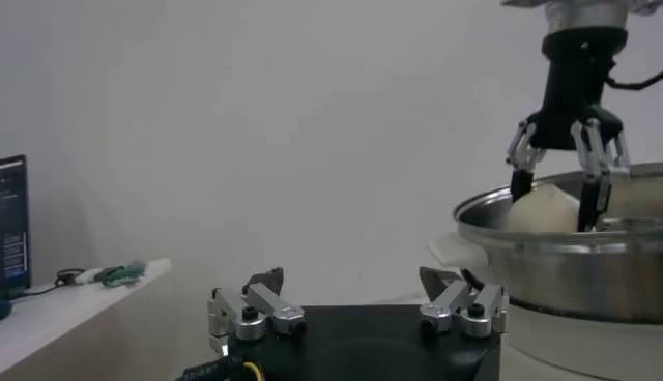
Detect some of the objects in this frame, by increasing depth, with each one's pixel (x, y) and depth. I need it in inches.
stainless steel pot: [616, 275], 9.9 in
green object: [130, 274], 20.5 in
black cable: [66, 276], 22.9 in
black computer monitor: [15, 234], 24.2 in

